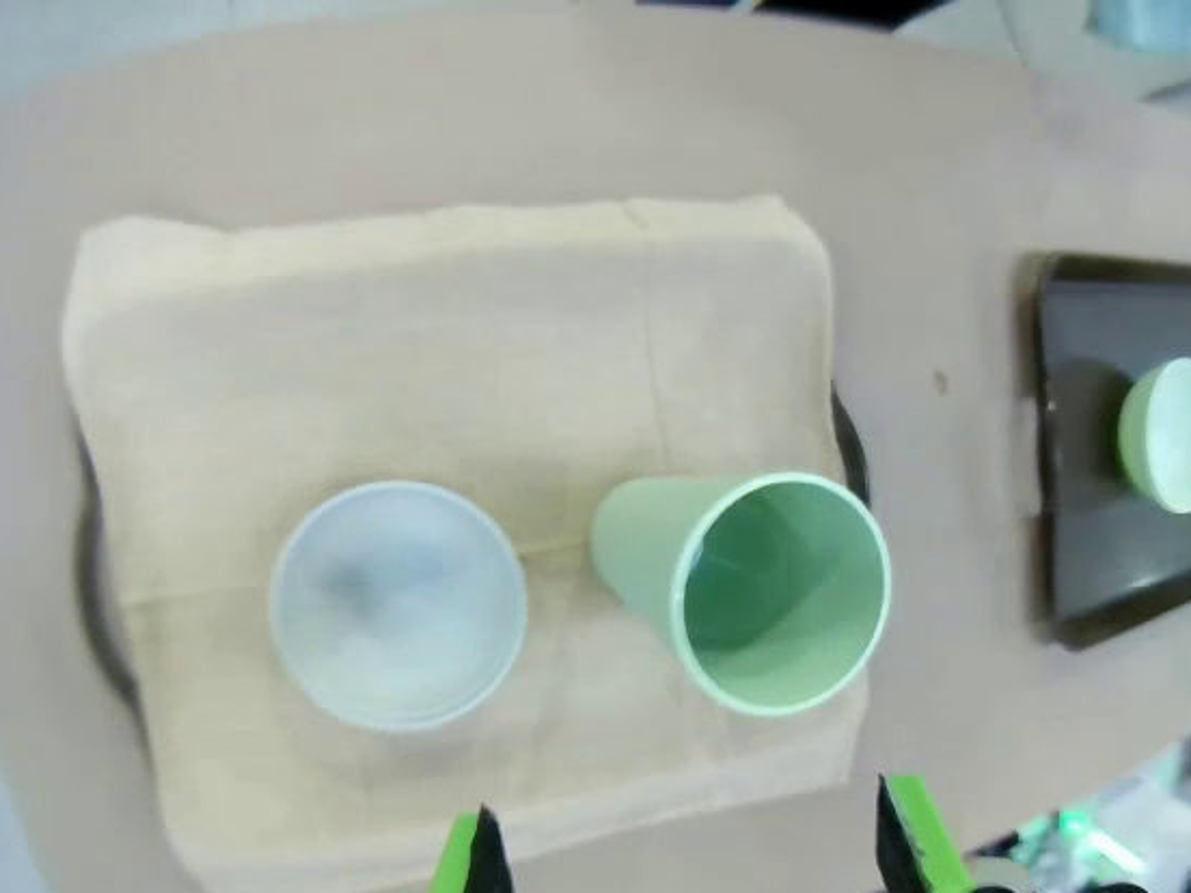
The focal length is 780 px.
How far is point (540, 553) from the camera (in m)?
0.400
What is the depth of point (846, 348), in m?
0.471
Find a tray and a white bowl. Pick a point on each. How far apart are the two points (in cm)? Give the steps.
Tray: at (1112, 318), depth: about 51.8 cm
White bowl: at (398, 583), depth: about 36.5 cm
Difference in the image plane: about 52.1 cm
Depth difference = 51.8 - 36.5 = 15.3 cm
Straight-line distance = sqrt(difference in the image plane^2 + depth difference^2) = sqrt(52.1^2 + 15.3^2) = 54.3 cm
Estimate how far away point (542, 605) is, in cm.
40.6
